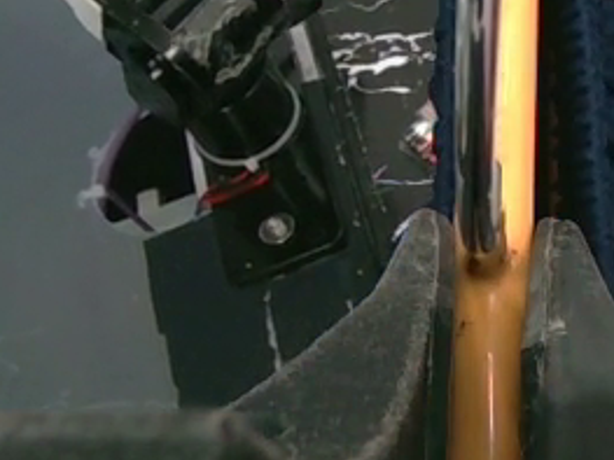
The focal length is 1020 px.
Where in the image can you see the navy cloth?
(608, 17)

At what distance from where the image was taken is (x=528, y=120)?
15.0 centimetres

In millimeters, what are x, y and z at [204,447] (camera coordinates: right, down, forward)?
(-3, 7, 37)

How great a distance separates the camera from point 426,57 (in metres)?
0.62

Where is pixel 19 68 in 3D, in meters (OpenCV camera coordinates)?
(-0.189, -0.112, 0.747)

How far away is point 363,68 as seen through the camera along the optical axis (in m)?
0.64

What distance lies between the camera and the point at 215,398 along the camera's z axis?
0.56 metres

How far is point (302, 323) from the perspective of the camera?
562 mm

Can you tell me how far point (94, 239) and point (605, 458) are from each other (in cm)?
62.5

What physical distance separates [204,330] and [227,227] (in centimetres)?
6.0

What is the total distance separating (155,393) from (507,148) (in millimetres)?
450

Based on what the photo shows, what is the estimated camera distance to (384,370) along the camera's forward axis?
0.291ft

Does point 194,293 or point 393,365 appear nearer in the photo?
point 393,365

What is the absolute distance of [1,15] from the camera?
30.91 inches

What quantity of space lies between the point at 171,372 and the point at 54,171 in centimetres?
17.7

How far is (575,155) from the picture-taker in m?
0.17
